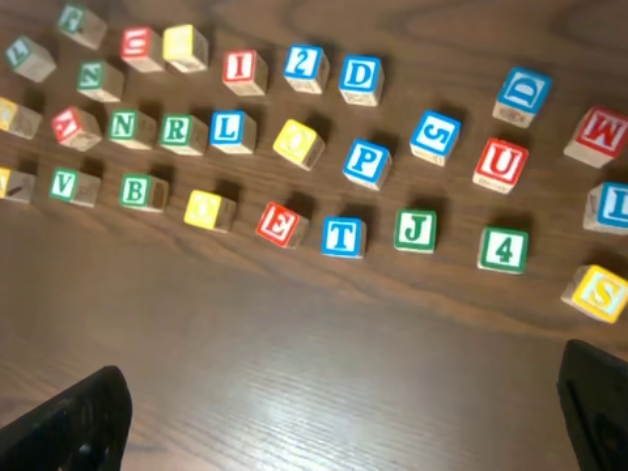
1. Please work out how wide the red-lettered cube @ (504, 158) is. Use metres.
0.031 metres
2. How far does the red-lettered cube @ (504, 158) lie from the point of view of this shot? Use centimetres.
31.3 centimetres
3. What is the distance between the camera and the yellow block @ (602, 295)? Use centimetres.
28.8 centimetres
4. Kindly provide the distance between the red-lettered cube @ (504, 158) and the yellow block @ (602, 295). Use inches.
4.6 inches
